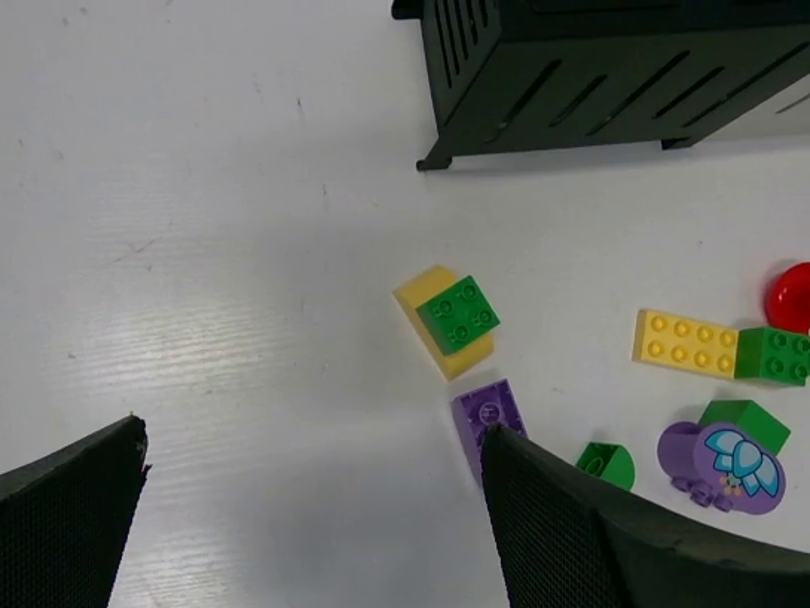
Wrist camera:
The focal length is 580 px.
After a 30 centimeters push forward along its pointing axis, is the end effector still shy of the yellow brick located at (671,341)? Reply YES or NO.
NO
Given the gripper's current pointing direction, how far ahead of the fingertips is the purple brick located at (486,408) (centimeters)? Round it.
11 centimeters ahead.
Give the lateral move that would center the gripper on the purple brick located at (486,408). Give it in centimeters. Round it.
Should be 9 centimeters to the right.
left shift needed to align gripper with the yellow brick located at (671,341)? Reply YES or NO.
NO
